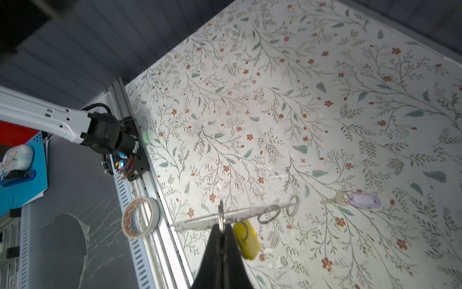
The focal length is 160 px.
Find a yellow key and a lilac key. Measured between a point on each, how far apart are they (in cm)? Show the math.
Yellow key: pixel (246, 236), depth ≈ 9.4 cm
Lilac key: pixel (366, 201), depth ≈ 30.3 cm
Gap across the image ≈ 26.1 cm
Depth gap = 30.3 − 9.4 = 20.9 cm
Straight-line distance = √(gap across the image² + depth gap²) = √(26.1² + 20.9²) = 33.4 cm
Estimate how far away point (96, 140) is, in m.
0.38
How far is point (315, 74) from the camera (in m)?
0.42
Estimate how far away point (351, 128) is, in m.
0.36
